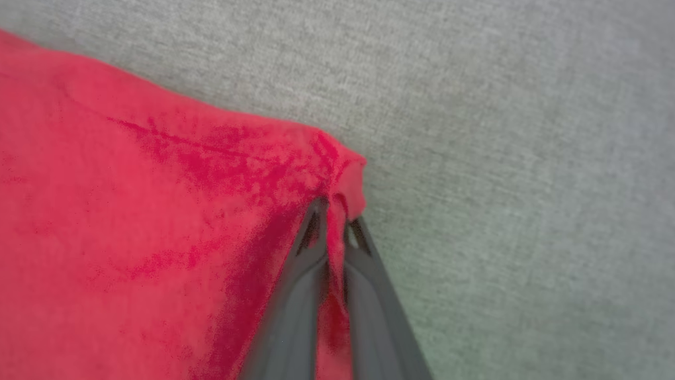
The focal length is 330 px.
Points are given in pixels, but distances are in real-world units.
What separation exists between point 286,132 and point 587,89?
10.6 centimetres

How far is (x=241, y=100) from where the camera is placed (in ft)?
0.331

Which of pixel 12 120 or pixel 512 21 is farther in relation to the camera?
pixel 512 21

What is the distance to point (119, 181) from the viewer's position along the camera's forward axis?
9.4 cm

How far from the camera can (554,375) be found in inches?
4.29

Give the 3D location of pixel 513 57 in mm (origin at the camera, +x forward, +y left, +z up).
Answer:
(111, -60, 45)

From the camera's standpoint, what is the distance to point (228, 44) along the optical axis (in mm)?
102

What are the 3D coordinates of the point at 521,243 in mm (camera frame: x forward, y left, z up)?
(108, -61, -18)

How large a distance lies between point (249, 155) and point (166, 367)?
2.69 inches

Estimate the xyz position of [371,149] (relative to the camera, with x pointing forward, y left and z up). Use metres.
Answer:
(0.104, -0.011, 0.013)

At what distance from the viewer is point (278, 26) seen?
10.4 centimetres

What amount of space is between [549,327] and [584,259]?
0.084 ft

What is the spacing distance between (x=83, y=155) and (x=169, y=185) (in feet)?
0.091

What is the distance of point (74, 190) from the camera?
0.093m

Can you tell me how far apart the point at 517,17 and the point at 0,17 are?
0.174 meters

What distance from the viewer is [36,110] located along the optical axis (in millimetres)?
92

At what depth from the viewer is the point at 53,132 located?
9.3 centimetres

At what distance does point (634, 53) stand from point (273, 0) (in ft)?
0.430

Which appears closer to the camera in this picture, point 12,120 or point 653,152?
point 12,120

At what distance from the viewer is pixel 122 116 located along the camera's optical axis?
0.306 ft
